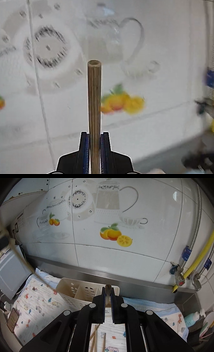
Compare the depth of pixel (187, 79) and pixel (73, 89). Which is farther? -> Pixel (187, 79)
In the actual world, pixel (82, 54) is how far from pixel (27, 59)? Answer in metres. A rough figure will do. -> 0.09 metres
How far is pixel (27, 59) from me, looking through this camera? Answer in metres. A rough figure will do. -> 0.29 metres
In terms of distance from the camera, does pixel (0, 131) exceed pixel (69, 144)? -> No
Estimate the distance that separates pixel (69, 144) and pixel (0, 131). Answer in metres. A rough figure will do. -> 0.13 metres
